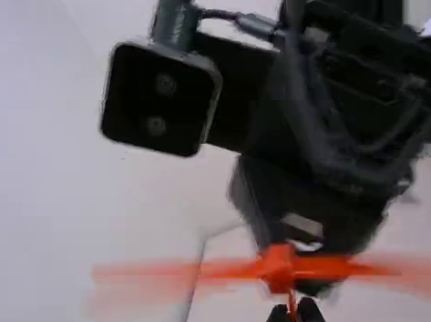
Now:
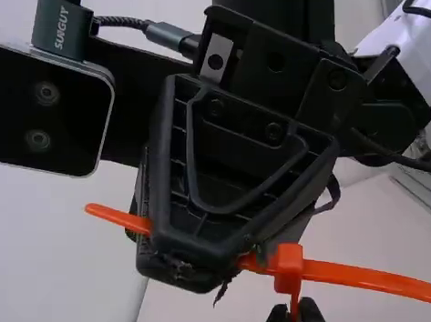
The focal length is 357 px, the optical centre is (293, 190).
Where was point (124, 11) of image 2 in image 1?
hidden
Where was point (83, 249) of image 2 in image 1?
[148, 224]
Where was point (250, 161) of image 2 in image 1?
moved
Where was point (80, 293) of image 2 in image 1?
[147, 263]
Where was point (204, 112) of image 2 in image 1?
moved
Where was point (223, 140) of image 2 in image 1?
moved
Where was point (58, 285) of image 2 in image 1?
[129, 254]
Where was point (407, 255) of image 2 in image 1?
out of view
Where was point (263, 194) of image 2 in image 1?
moved
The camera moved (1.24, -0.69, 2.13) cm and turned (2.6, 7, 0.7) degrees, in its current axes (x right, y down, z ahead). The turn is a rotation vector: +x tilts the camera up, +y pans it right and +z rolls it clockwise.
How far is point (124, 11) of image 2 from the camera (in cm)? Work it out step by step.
Same point in image 1: hidden, so can't triangulate
Estimated depth ≈ 73.4 cm
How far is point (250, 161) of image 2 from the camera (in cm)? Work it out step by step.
Same point in image 1: it moved, so can't triangulate
Estimated depth ≈ 12.5 cm
